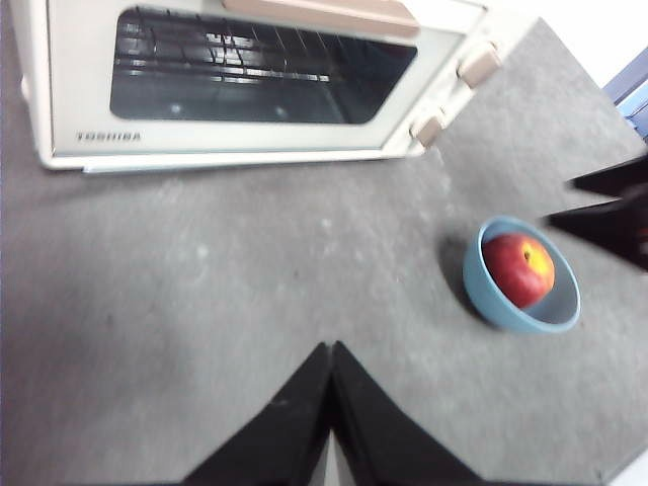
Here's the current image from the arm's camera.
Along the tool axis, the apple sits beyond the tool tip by 29.5 cm.
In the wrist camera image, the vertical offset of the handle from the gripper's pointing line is 10.2 cm up.
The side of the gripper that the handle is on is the right.
